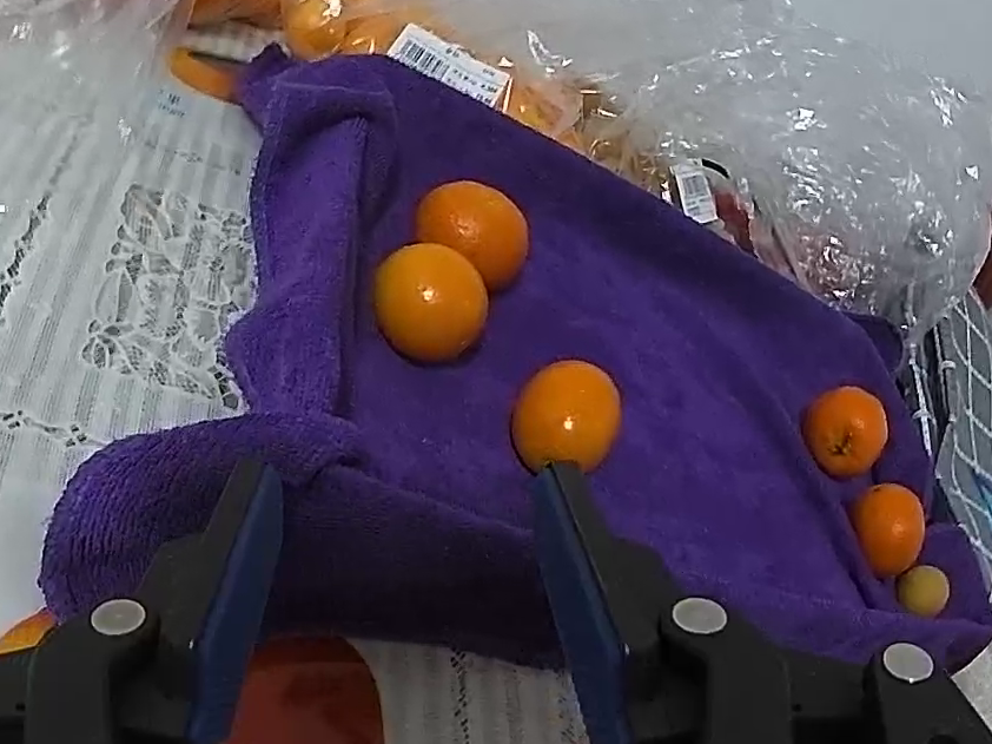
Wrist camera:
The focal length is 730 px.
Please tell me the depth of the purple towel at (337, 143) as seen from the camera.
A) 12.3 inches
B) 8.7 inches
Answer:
B)
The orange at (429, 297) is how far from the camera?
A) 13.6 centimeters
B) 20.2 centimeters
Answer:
B)
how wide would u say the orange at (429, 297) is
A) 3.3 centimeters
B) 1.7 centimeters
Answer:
A)
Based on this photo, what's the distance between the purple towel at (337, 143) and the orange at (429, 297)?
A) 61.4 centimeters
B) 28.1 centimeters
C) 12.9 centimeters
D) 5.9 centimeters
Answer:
D)
